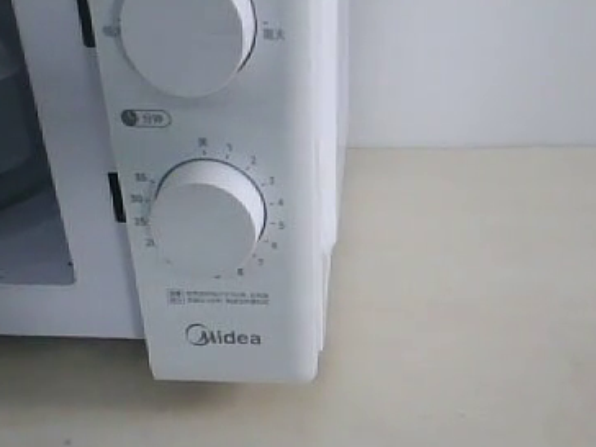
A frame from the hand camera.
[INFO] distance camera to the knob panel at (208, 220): 0.319 m
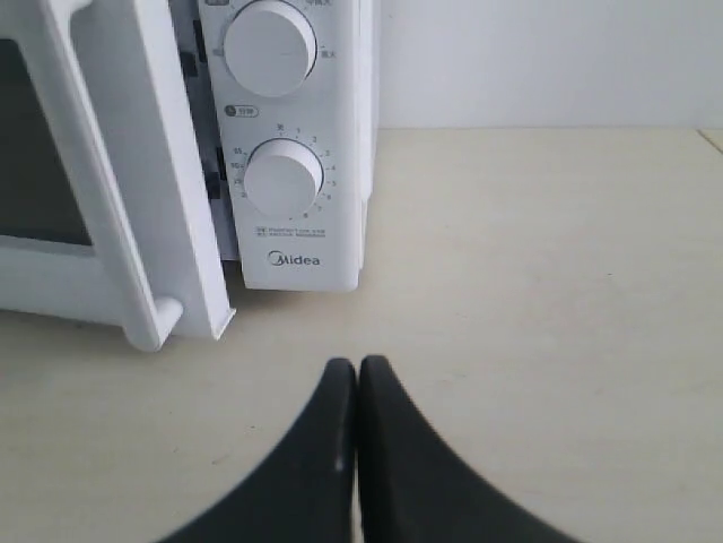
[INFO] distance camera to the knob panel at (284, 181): 0.323 m
